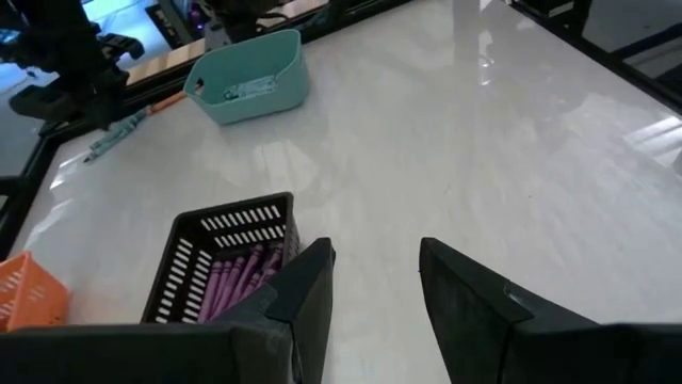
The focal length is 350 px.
Query: Trimming one side off the image so that the black basket at (228, 227) stays in, which side goes, the right or left?
Result: right
Query: If one sentence says the purple crayon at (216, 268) is not left of centre and another says the purple crayon is not right of centre, which sentence is correct, the second or the first?
Result: the second
Query: If the purple crayon is the target, is a leftward correction in the camera view the wrong move?
Result: no
